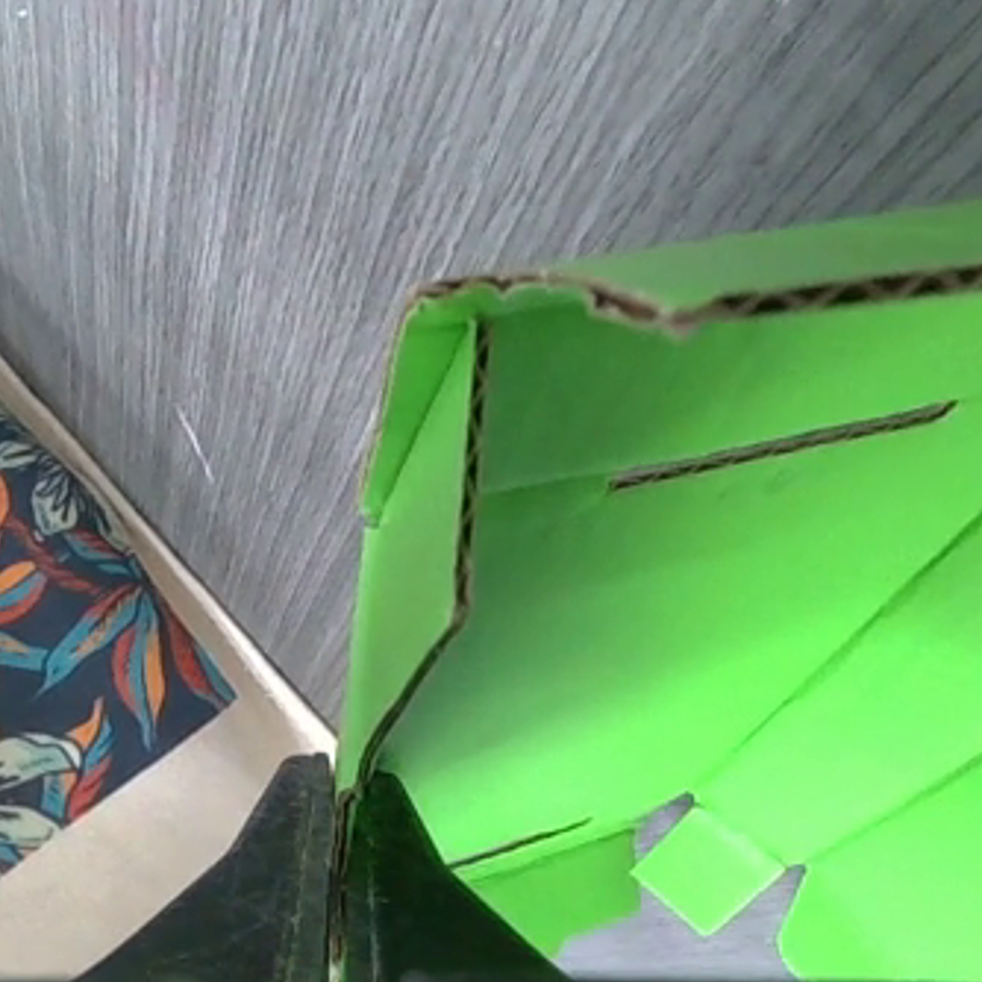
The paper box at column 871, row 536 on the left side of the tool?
No

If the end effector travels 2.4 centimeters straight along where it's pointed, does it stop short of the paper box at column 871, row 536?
No

